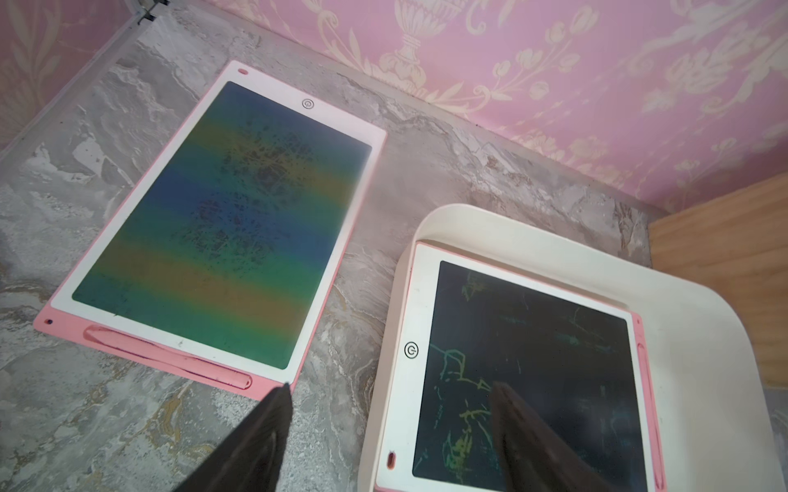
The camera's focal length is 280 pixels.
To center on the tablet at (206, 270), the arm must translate left.
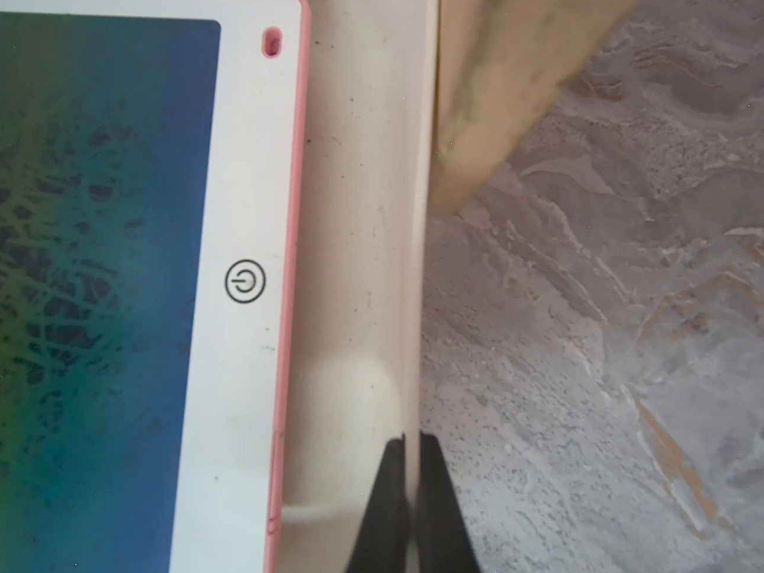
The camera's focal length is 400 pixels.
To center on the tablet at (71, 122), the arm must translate left.
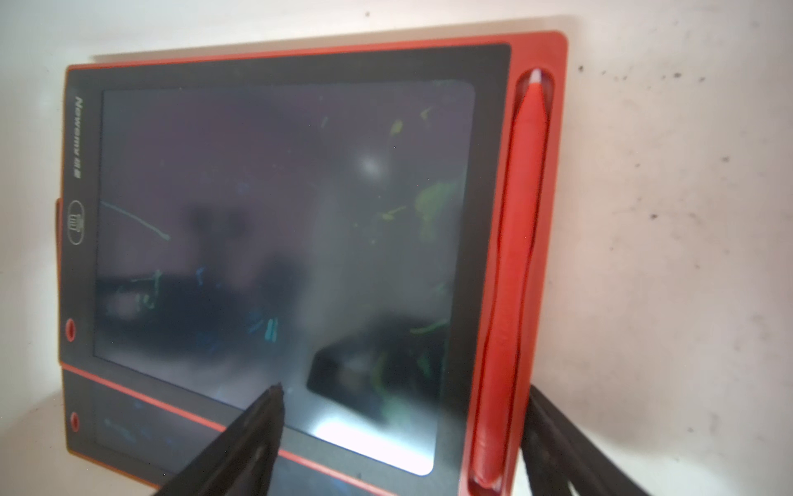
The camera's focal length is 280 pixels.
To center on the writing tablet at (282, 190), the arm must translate left.
